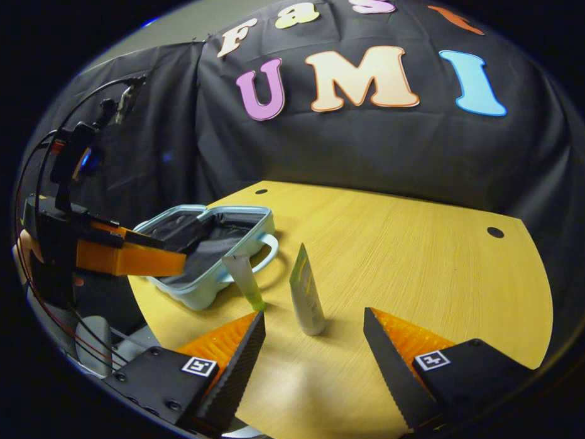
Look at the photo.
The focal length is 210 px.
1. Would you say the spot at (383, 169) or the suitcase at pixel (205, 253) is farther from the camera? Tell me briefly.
Looks like the spot at (383, 169).
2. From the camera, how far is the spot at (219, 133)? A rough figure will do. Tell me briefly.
Approximately 94 centimeters.
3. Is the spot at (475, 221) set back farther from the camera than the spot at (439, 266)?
yes
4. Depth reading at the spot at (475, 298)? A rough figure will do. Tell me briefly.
Roughly 20 centimeters.
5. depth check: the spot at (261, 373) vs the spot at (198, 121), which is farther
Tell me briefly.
The spot at (198, 121), it's more distant.
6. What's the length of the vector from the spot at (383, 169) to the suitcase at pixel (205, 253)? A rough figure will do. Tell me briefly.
Around 61 centimeters, point to point.
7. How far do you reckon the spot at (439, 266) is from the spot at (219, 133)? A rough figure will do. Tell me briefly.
The distance is about 112 centimeters.
